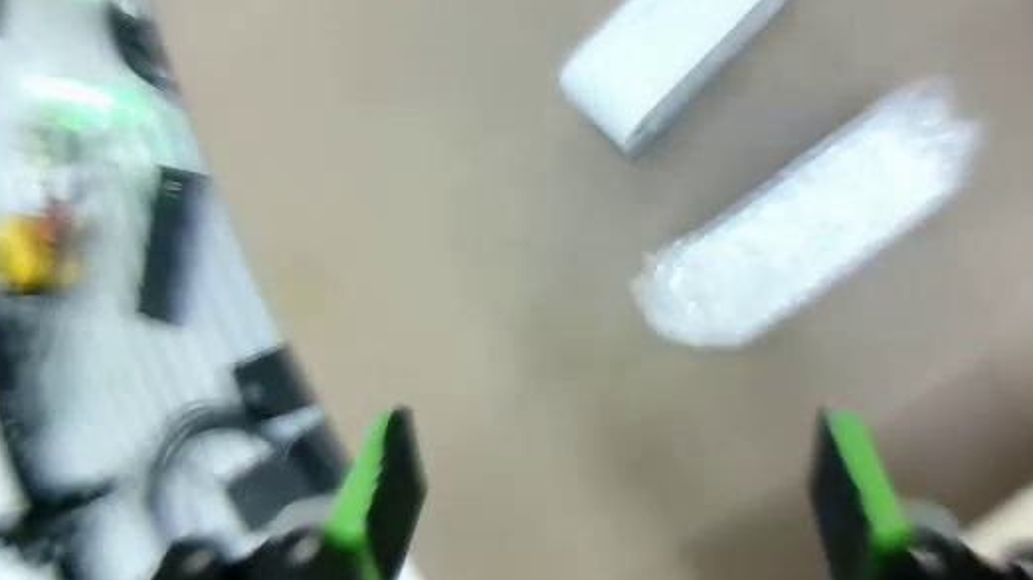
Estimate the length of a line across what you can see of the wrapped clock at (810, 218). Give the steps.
Real size ~ 5.5 cm
Opposite edges: (780, 174), (848, 274)
Apparent size = sqrt((848 - 780)**2 + (274 - 174)**2) = 121 px
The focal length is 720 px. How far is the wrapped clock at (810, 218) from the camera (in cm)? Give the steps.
Depth = focal length * real size / apparent size = 720 * 5.5 / 121 = 32.7 cm
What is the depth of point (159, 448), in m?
0.595
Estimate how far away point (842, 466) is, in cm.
11.4
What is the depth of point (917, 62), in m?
0.380
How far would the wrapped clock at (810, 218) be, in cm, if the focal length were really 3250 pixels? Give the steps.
Depth = focal length * real size / apparent size = 3250 * 5.5 / 121 = 147.7 cm
